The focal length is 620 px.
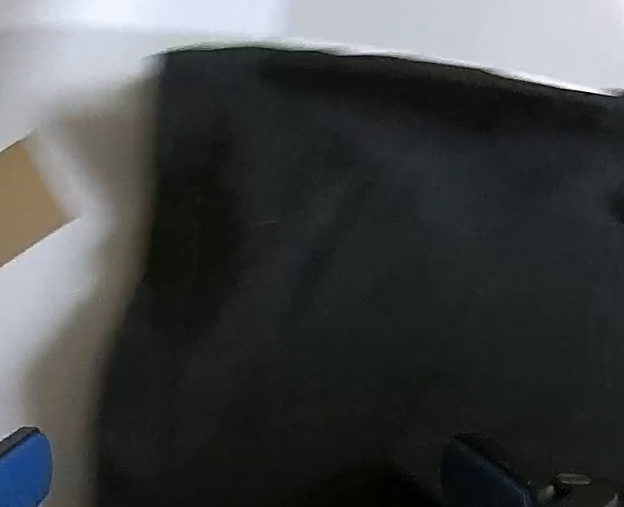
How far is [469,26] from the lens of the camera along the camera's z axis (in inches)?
9.83

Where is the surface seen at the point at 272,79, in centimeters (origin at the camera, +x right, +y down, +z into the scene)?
(-1.3, -6.1, 21.1)

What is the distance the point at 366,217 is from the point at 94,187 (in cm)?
9.0

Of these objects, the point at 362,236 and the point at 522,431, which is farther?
the point at 362,236

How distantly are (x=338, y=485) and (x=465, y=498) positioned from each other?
0.127 ft

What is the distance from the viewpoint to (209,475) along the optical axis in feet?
0.499

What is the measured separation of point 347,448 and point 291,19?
17.2 cm

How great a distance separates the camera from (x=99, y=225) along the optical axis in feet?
0.625

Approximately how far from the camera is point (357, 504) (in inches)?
5.94

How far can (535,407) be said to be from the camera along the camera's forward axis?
165mm

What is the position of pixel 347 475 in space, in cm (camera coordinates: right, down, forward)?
(1.0, 5.8, 15.4)

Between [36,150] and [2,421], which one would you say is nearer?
[2,421]

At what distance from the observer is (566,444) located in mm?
160

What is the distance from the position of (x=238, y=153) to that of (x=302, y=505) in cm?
11.4

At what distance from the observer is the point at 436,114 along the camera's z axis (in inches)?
8.34

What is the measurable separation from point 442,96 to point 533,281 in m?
0.072

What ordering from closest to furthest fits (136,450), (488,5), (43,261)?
(136,450) → (43,261) → (488,5)

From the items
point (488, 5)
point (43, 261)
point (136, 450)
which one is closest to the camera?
point (136, 450)

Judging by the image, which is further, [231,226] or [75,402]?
[231,226]

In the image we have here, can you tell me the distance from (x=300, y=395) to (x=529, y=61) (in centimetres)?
17.2

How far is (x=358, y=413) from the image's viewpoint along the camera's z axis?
0.162 m

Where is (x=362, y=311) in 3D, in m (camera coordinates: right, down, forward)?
(0.014, 0.017, 0.177)

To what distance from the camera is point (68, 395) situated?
163mm
